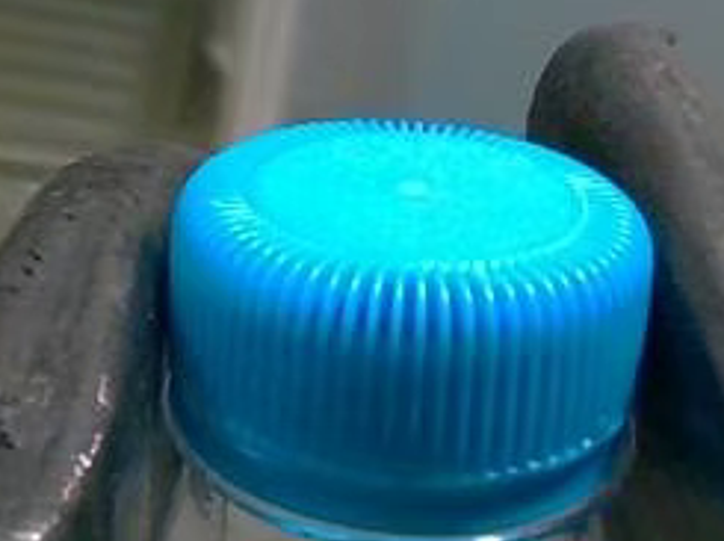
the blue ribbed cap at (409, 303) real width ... 3cm
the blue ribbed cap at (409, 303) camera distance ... 6cm
